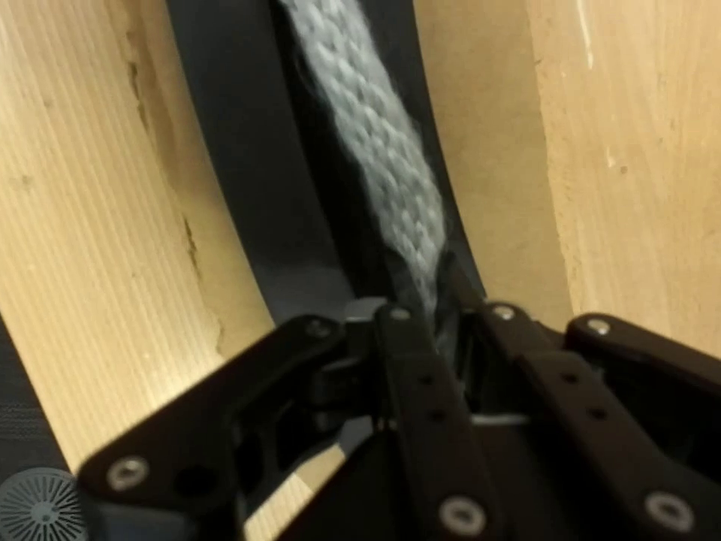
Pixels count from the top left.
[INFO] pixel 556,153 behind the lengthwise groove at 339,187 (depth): 8.5 centimeters
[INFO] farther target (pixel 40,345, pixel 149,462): Pixel 40,345
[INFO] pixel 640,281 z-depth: 27.7 centimeters
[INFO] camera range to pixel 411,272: 16.3 centimeters
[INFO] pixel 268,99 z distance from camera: 16.1 centimeters
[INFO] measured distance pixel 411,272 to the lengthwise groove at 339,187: 3.3 centimeters
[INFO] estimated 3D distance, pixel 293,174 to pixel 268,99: 2.3 centimeters
